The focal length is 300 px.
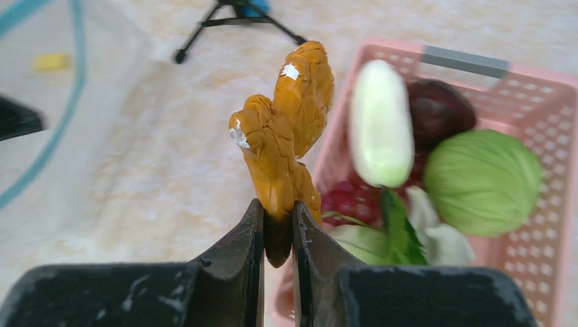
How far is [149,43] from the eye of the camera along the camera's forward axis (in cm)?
45.8

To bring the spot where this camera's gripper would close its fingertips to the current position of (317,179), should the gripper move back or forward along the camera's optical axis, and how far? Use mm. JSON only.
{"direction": "forward", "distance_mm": 126}

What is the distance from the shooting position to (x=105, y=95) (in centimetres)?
43.8

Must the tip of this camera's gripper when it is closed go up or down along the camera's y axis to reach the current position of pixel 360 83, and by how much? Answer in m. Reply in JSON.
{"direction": "up", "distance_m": 0.104}

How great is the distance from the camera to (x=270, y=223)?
0.129 m

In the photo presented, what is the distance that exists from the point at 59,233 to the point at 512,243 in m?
0.524

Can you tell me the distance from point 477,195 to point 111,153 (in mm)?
438

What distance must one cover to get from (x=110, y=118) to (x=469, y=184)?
0.457 meters

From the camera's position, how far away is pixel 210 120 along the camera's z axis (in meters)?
0.401

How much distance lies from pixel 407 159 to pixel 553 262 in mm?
137

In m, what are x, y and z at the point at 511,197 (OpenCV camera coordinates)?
(0.185, 0.027, 0.242)

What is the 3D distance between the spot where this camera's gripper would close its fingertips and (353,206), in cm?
14.9

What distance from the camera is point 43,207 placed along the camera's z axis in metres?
0.394

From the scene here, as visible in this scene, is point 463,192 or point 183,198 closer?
point 463,192

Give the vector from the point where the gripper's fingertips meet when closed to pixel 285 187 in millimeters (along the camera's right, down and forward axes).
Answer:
(2, -11, -21)

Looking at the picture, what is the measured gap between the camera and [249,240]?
0.302 ft

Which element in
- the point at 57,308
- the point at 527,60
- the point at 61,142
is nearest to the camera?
the point at 57,308

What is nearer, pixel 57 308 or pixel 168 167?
pixel 57 308

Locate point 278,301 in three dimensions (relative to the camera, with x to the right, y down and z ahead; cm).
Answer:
(-0.9, 11.4, 24.7)

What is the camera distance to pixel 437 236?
0.255m

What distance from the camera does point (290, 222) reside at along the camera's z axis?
131mm

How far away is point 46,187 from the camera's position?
0.403m

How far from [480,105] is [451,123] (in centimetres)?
7.7

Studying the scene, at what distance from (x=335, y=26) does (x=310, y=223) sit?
38.8cm

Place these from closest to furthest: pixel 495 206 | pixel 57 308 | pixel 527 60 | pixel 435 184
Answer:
pixel 57 308 < pixel 495 206 < pixel 435 184 < pixel 527 60

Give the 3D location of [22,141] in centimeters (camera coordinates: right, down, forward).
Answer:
(-39.6, -3.6, 43.2)

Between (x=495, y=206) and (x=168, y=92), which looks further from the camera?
(x=168, y=92)
